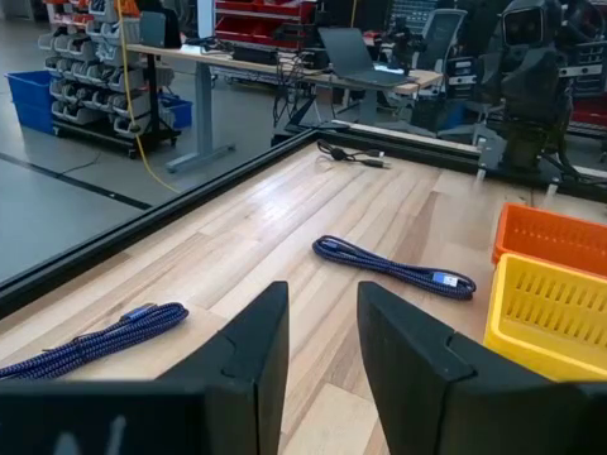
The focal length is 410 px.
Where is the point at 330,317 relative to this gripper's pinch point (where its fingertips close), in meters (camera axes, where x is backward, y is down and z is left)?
(-0.247, 0.059, -0.017)

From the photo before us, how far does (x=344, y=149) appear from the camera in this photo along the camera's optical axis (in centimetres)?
78.3

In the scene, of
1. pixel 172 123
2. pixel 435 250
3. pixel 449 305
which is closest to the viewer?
pixel 449 305

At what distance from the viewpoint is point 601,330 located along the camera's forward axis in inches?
12.56

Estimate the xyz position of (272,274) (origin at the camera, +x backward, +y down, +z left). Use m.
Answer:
(-0.405, 0.047, 0.031)

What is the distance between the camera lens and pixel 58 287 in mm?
358

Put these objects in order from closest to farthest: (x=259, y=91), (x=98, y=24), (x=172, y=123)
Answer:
(x=98, y=24), (x=172, y=123), (x=259, y=91)

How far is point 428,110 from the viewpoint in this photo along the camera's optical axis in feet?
6.821

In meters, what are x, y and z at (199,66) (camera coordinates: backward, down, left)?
(-2.709, -1.077, 0.699)

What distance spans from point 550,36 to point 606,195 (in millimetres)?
287

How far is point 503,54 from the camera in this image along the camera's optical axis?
526 millimetres

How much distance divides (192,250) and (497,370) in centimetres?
39.7

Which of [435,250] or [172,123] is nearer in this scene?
[435,250]

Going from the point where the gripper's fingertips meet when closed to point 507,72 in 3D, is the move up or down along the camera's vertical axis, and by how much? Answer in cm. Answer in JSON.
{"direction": "up", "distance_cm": 21.6}

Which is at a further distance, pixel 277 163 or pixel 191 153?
pixel 191 153

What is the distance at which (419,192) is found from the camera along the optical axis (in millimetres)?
625

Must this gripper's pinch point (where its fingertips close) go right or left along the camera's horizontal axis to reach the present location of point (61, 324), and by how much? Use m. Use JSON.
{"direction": "left", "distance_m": 0.201}

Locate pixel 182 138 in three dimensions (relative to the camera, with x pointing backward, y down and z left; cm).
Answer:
(-337.8, -74.3, 100.8)

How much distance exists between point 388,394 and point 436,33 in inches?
148.71

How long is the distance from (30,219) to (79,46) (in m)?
1.393

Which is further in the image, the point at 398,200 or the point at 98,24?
the point at 98,24

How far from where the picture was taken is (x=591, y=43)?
0.474 meters

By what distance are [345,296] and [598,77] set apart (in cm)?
38.7

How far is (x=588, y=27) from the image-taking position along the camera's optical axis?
53.1 cm

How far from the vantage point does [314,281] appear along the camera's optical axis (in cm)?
40.1

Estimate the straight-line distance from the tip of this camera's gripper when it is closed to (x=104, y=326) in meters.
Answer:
0.275

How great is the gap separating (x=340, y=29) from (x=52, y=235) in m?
1.743
